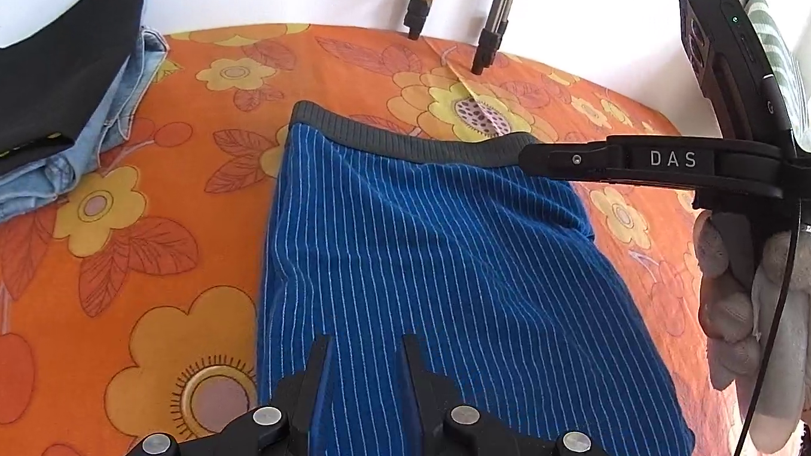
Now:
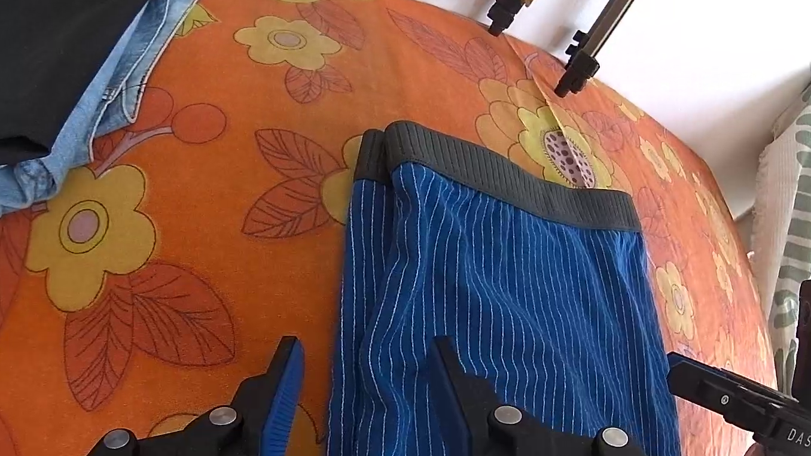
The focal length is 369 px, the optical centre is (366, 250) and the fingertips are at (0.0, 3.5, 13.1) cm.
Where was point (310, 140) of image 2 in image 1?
[251, 133]
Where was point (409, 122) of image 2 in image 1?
[303, 101]
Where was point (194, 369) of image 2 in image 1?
[170, 276]
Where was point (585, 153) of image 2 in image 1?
[501, 111]
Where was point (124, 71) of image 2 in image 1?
[117, 107]
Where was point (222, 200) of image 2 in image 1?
[191, 175]
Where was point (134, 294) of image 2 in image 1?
[130, 238]
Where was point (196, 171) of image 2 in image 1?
[172, 162]
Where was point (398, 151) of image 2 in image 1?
[293, 118]
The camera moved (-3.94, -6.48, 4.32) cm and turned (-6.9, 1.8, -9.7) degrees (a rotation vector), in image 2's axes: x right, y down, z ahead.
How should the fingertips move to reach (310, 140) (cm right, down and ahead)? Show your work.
In image 1: (251, 133)
Lens distortion: too large to triangulate
Estimated depth ≈ 17.3 cm
Right of the camera ≈ -2.7 cm
Down from the camera ≈ -5.4 cm
From the fingertips = (right, down, depth) - fingertips = (-2.7, -5.4, 17.3) - (0.0, 3.5, 13.1) = (-2.7, -8.9, 4.2) cm
Is that point where the fingertips would close? no
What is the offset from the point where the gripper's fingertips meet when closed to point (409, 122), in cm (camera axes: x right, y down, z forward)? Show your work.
In image 1: (303, 101)
Lens distortion: too large to triangulate
Estimated depth ≈ 15.6 cm
Right of the camera ≈ 1.9 cm
Down from the camera ≈ -5.7 cm
From the fingertips = (right, down, depth) - fingertips = (1.9, -5.7, 15.6) - (0.0, 3.5, 13.1) = (1.9, -9.2, 2.5) cm
Is that point where the fingertips would close? no
